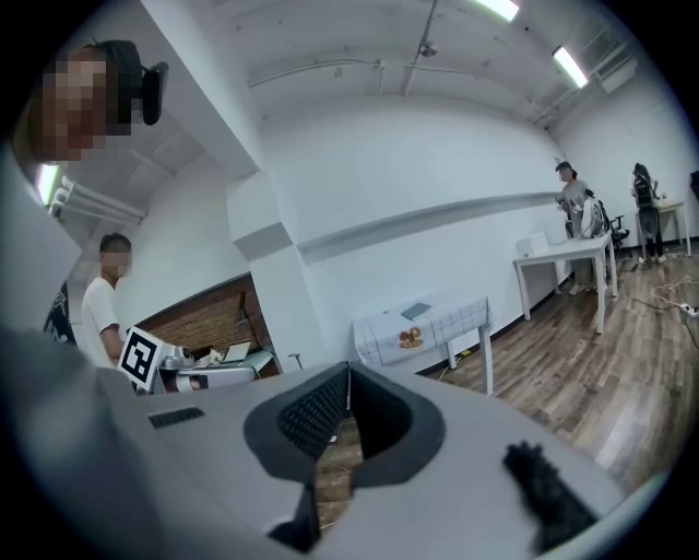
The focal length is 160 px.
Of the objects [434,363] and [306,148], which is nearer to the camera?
[306,148]

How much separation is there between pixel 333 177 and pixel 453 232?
119.4 cm

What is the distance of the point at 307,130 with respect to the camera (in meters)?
1.21

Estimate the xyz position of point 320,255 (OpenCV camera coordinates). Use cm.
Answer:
(-25.8, -20.0, 135.1)

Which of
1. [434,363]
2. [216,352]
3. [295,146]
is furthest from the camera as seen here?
[434,363]

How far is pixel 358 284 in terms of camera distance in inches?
53.55

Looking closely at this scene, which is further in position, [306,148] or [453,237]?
[453,237]

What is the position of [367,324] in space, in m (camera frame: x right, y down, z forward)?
(0.110, 0.308, 1.097)

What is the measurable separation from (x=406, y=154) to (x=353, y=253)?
1.03 m

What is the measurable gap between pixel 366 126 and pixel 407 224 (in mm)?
1047

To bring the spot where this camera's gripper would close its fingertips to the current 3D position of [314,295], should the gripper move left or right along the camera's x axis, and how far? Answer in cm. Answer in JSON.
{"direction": "left", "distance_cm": 28.2}

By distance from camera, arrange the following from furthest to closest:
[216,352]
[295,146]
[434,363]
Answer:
[434,363] > [295,146] > [216,352]

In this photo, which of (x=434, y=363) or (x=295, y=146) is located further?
(x=434, y=363)

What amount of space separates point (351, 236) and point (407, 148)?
1007 mm

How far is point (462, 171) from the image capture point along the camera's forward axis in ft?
4.09

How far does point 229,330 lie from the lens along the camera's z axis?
1.31m

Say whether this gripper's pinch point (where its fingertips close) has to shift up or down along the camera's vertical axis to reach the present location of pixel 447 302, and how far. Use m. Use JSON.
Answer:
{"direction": "down", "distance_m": 0.098}

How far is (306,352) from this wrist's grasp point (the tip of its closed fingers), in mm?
1202

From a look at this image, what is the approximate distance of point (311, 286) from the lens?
1.28 meters

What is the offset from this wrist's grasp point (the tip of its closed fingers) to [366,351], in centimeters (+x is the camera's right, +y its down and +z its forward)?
(8.1, 30.3, 66.0)

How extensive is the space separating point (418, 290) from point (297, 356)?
3.649 feet

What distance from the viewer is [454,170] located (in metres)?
1.25

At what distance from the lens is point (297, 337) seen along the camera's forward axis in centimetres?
115.0

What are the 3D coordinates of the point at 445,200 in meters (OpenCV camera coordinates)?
(0.811, -0.681, 1.233)

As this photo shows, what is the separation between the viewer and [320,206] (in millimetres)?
1203

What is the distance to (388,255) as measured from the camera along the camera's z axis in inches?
53.84

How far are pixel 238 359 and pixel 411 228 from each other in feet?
5.77
